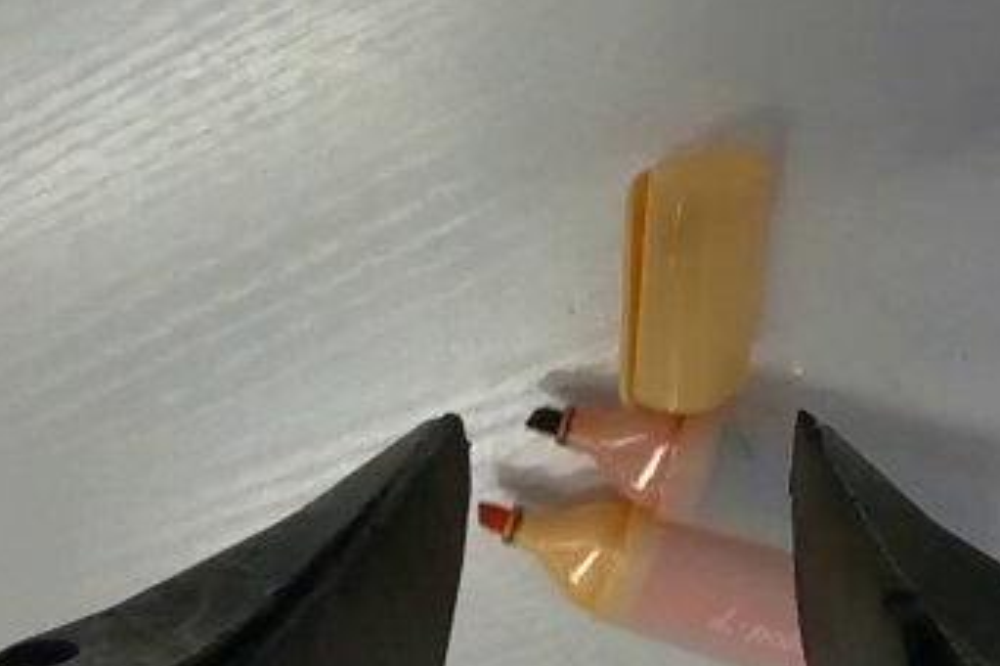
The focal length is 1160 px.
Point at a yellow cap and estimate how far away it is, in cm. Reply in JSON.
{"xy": [696, 224], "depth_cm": 17.5}
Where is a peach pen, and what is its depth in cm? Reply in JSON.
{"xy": [696, 591], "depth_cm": 20.5}
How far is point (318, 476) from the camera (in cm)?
21.4
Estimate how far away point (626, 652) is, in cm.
22.6
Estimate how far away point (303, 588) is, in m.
0.091
